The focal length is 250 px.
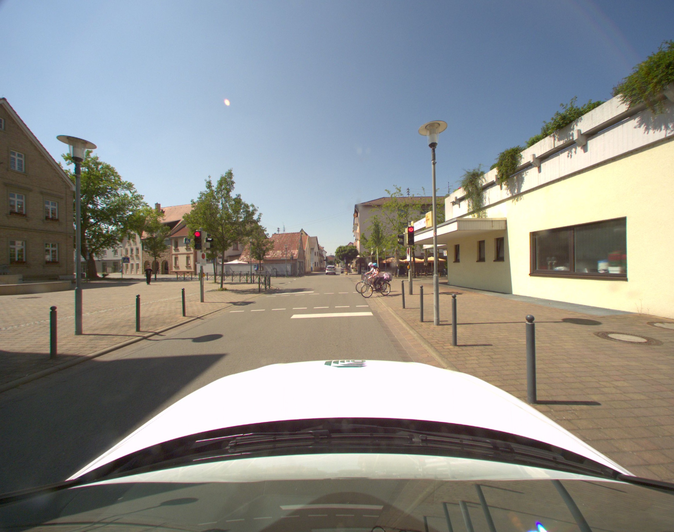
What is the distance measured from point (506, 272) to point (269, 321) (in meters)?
9.52

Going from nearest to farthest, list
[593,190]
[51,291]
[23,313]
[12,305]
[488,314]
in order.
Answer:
[488,314]
[593,190]
[23,313]
[12,305]
[51,291]

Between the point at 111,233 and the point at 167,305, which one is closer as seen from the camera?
the point at 167,305

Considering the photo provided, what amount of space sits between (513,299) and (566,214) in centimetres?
302

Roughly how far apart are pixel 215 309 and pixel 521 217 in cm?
1195

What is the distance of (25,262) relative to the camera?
22413 mm

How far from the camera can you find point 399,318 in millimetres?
6639

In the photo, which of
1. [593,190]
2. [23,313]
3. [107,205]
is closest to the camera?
[593,190]

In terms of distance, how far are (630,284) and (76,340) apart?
12.7 m

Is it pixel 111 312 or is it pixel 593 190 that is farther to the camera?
pixel 111 312

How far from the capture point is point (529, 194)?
9.13m

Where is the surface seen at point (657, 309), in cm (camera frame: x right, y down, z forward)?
(704, 99, 563)

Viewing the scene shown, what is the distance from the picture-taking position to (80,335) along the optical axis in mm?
5749

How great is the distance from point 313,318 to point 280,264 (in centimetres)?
3286

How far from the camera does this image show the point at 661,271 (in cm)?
555

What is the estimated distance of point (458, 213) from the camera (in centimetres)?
1404

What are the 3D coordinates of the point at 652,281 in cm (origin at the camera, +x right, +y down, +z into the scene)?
(702, 39, 570)

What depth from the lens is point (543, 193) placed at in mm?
8514

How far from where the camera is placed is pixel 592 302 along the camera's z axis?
699 cm

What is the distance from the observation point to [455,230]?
10.4 metres

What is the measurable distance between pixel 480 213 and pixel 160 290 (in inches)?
794

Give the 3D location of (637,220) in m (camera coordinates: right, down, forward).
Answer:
(7.00, -1.04, 5.97)

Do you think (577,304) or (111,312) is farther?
(111,312)
